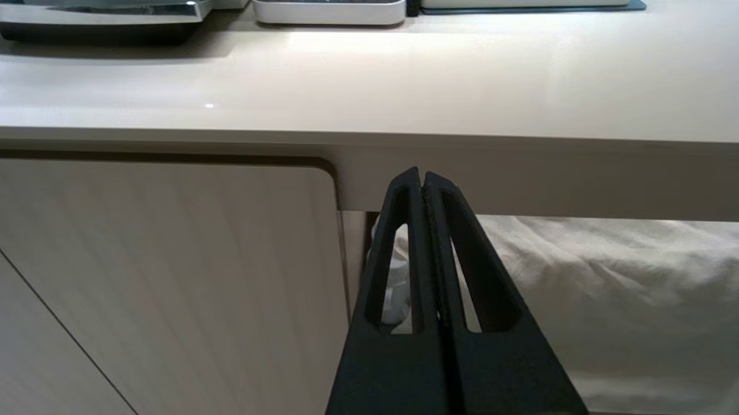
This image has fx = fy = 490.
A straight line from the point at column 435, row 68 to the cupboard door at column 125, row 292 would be 0.468 m long.
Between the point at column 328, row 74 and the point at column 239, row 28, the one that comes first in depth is the point at column 328, row 74.
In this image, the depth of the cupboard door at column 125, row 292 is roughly 0.618 m.
